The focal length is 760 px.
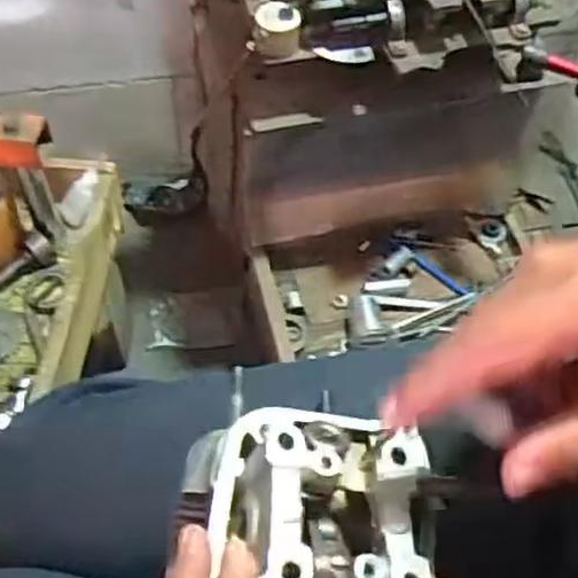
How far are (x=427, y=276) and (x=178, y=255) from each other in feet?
1.455

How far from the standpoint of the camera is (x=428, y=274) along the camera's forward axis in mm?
895

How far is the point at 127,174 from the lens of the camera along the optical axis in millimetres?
1211

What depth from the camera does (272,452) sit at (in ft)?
1.007

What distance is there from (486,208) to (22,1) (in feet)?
1.962

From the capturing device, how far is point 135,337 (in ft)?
3.470

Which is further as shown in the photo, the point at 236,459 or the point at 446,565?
the point at 446,565

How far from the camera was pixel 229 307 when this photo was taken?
1.119m

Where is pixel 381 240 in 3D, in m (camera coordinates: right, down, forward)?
(0.113, -0.060, 0.926)

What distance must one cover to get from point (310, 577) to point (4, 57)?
2.851ft

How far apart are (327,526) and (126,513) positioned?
0.660 ft

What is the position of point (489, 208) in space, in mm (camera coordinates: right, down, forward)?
(239, -97, 903)

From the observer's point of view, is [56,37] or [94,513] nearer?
[94,513]

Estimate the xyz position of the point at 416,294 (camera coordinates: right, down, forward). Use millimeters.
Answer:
(148, 6, 879)

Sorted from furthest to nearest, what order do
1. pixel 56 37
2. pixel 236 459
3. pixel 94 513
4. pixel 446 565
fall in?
pixel 56 37 → pixel 94 513 → pixel 446 565 → pixel 236 459

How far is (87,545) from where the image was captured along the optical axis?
1.485 feet

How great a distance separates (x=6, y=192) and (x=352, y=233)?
38.7 cm

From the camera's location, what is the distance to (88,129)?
109.0 cm

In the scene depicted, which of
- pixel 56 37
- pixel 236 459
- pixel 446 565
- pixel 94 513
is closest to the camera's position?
pixel 236 459

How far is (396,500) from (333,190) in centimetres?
57.2

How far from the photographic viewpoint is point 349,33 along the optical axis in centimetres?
68.0

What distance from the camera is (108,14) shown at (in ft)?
3.061
